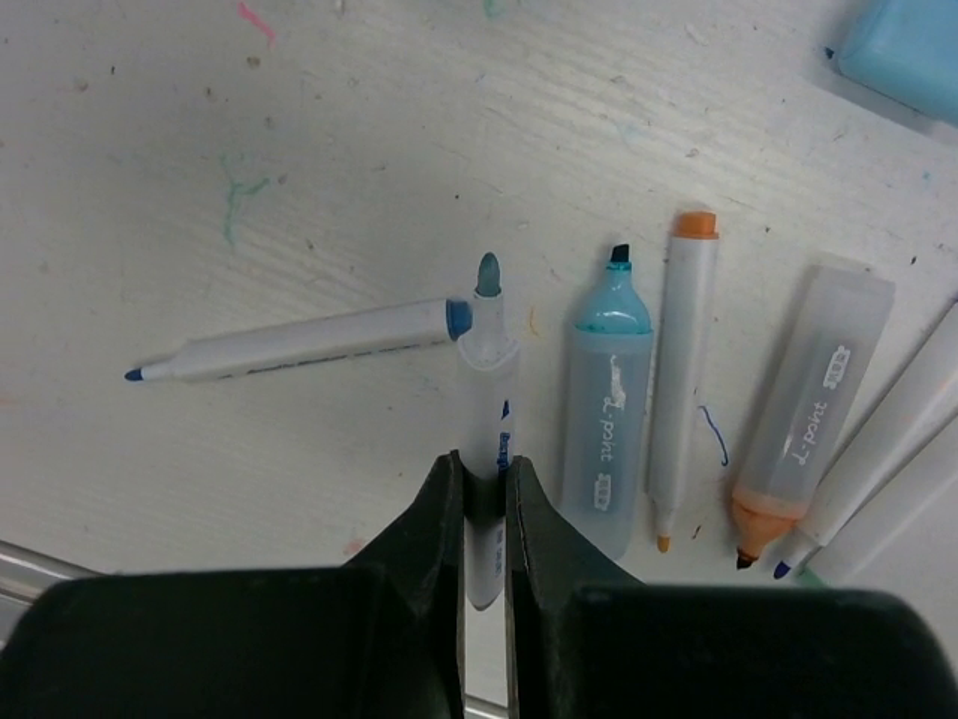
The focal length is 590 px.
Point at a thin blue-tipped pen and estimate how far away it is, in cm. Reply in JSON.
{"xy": [301, 342], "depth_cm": 18.7}
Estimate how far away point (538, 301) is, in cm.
18.2
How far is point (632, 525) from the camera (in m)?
0.20
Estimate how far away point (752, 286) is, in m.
0.18
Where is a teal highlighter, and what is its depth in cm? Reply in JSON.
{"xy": [606, 412], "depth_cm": 17.7}
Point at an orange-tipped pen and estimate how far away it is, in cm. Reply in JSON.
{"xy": [681, 376], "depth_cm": 17.7}
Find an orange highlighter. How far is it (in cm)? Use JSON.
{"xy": [801, 406], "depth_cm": 17.6}
